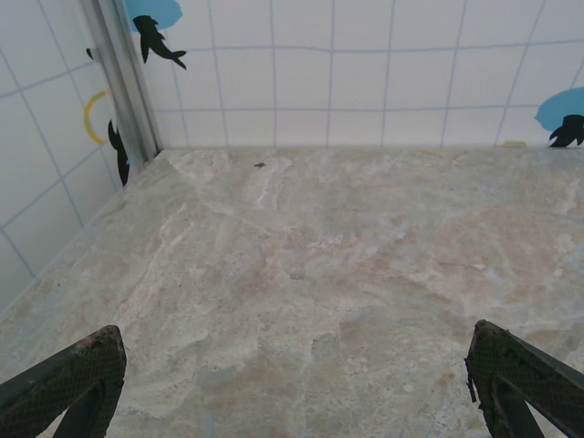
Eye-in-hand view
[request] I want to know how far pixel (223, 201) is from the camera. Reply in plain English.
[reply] Pixel (223, 201) appears at a camera distance of 14.7 inches.
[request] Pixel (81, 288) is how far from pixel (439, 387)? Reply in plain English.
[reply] Pixel (81, 288) lies at a distance from pixel (439, 387) of about 10.5 inches.
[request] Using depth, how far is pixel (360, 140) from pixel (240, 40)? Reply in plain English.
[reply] Pixel (360, 140) and pixel (240, 40) sit about 8.0 inches from each other.
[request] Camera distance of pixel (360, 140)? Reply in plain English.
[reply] Pixel (360, 140) sits 19.5 inches from the camera.
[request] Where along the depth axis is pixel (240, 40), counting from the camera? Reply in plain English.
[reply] The camera is separated from pixel (240, 40) by 17.3 inches.
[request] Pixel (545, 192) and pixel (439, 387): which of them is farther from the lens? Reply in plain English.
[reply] From the camera's viewpoint, the farther of pixel (545, 192) and pixel (439, 387) is pixel (545, 192).
